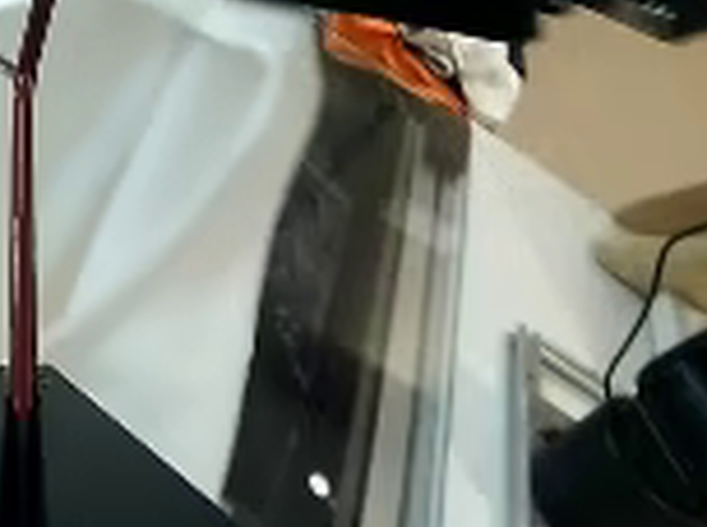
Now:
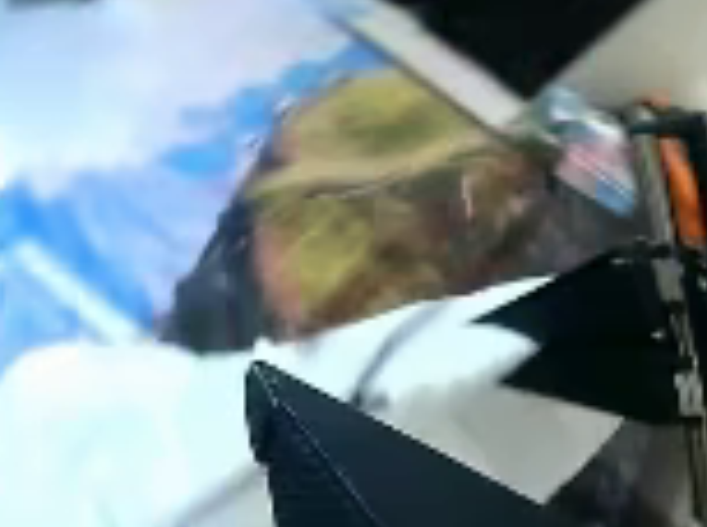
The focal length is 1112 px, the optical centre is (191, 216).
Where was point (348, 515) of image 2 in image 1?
on the gripper
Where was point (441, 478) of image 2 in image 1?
on the gripper
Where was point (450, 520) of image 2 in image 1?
on the gripper
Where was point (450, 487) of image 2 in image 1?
on the gripper
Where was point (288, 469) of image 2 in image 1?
on the gripper
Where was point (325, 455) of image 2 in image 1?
on the gripper
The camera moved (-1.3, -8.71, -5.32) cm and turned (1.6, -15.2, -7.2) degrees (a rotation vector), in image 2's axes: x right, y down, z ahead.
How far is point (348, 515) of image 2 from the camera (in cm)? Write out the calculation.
Match in image 1: it moves with the camera, so can't triangulate
Estimated depth ≈ 12.7 cm
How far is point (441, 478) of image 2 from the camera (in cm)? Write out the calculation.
Match in image 1: it moves with the camera, so can't triangulate
Estimated depth ≈ 12.2 cm
